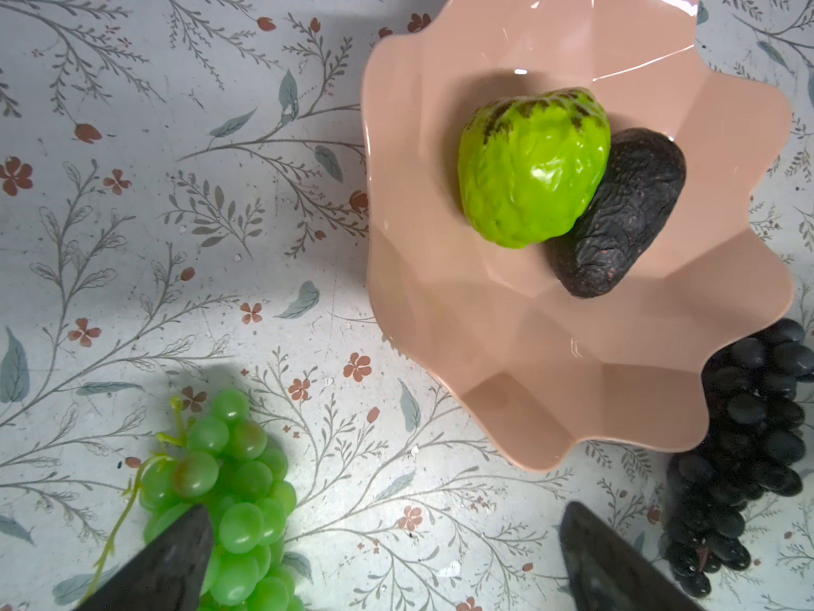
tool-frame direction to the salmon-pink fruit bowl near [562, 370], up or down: down
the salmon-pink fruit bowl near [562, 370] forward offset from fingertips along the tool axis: 11.6 cm
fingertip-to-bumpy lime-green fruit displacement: 6.7 cm right, 7.9 cm up, 11.2 cm forward
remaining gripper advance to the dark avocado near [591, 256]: 12.9 cm
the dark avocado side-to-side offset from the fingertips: 11.5 cm right
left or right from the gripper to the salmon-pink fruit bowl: right
